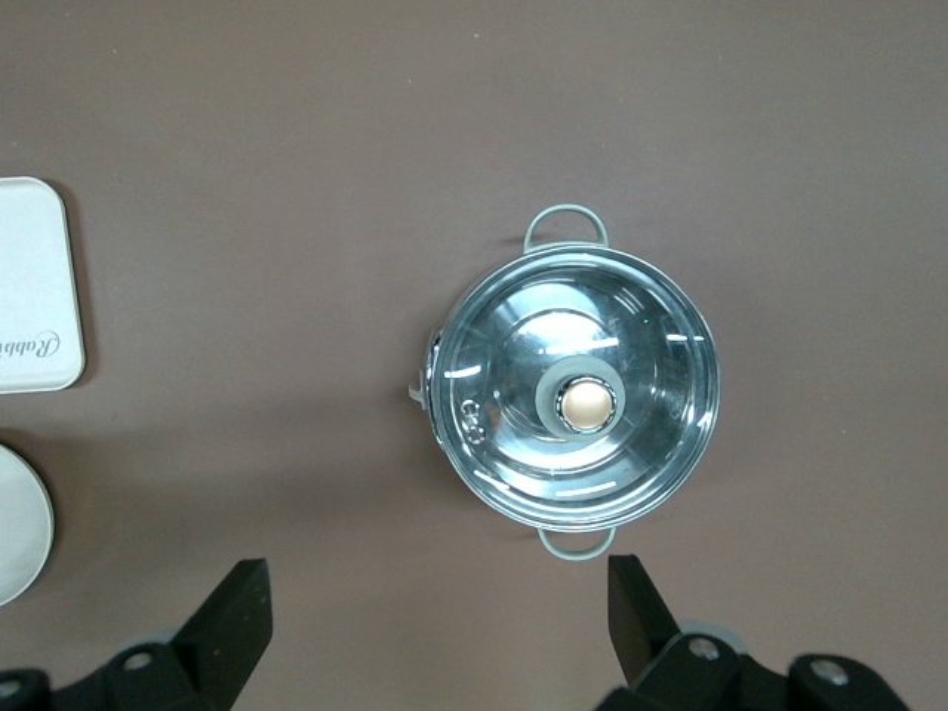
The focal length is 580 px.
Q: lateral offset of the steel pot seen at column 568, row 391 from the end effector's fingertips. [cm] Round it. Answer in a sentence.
Measured sideways from the fingers, the position of the steel pot is 8 centimeters to the right.
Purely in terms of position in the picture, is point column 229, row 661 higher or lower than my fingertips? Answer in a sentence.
In the picture, point column 229, row 661 appears lower than the fingertips.
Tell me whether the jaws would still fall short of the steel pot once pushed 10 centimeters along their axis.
Yes.
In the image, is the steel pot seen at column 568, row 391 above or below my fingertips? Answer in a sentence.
In the image, the steel pot seen at column 568, row 391 is above the fingertips.
